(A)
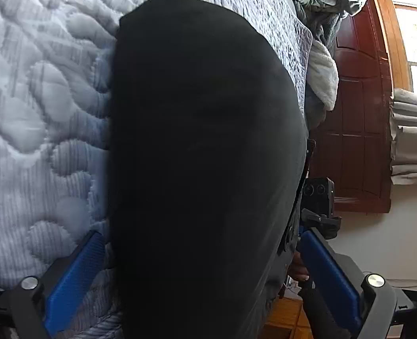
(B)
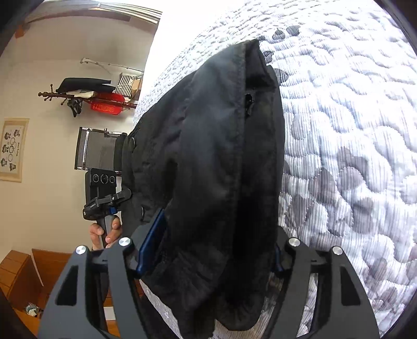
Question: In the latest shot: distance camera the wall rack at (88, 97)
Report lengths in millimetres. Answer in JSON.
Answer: {"value_mm": 1344}

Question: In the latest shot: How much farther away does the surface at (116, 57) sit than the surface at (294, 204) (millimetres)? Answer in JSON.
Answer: {"value_mm": 1497}

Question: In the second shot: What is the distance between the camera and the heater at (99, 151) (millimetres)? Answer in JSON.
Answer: {"value_mm": 1477}

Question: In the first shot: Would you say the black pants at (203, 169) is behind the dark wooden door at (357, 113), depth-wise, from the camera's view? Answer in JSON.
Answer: {"value": false}

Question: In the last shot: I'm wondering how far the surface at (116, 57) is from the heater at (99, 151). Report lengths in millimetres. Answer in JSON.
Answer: {"value_mm": 1455}

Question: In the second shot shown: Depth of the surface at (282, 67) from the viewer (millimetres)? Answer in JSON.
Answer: {"value_mm": 113}

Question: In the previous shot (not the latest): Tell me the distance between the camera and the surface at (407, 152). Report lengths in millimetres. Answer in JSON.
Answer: {"value_mm": 1062}

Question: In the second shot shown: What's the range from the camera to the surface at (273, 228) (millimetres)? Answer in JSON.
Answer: {"value_mm": 82}

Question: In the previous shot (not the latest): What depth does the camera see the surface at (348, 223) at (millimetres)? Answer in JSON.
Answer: {"value_mm": 1378}

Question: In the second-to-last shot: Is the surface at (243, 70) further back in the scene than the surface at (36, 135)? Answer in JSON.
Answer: {"value": true}

